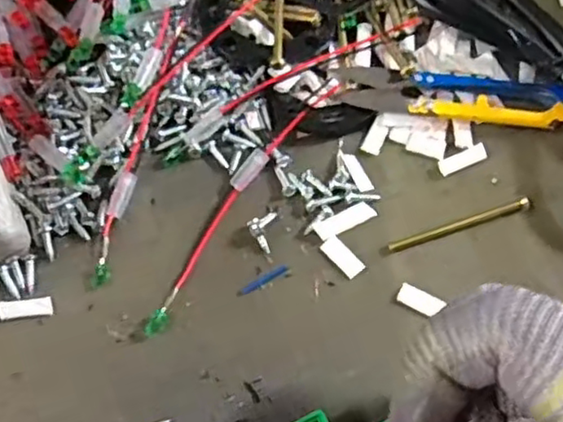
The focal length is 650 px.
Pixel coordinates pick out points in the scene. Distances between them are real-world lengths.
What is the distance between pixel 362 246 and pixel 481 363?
4.08 inches

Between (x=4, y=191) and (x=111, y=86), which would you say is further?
(x=111, y=86)

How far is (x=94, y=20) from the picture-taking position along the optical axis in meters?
0.267

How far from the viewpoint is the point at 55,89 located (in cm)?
28.1

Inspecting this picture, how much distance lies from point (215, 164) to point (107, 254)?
56 millimetres

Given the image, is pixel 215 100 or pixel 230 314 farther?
pixel 215 100

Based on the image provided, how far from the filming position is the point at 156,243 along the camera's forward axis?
26.2 centimetres

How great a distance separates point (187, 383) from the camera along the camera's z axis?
0.240 m

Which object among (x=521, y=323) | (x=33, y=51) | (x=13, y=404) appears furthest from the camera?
(x=33, y=51)

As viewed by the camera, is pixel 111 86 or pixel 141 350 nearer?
pixel 141 350

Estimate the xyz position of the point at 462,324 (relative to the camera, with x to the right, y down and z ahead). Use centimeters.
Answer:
(4.4, 2.8, 15.8)

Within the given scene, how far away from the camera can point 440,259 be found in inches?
9.78

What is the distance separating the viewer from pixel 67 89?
28.2cm

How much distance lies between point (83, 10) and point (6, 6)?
3.0 cm

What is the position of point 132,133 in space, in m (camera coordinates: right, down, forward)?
(-0.062, -0.032, 0.273)

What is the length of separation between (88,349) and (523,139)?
19.1 cm

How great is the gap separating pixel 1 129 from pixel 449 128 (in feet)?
0.595

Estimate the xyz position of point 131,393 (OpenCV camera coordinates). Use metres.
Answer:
(-0.054, 0.066, 0.238)

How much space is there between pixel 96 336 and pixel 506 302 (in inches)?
6.14

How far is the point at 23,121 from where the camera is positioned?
0.868 ft

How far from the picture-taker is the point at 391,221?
25.7 cm

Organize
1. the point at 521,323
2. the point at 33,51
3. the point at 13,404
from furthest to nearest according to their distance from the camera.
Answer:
the point at 33,51 → the point at 13,404 → the point at 521,323

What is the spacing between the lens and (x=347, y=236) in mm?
256
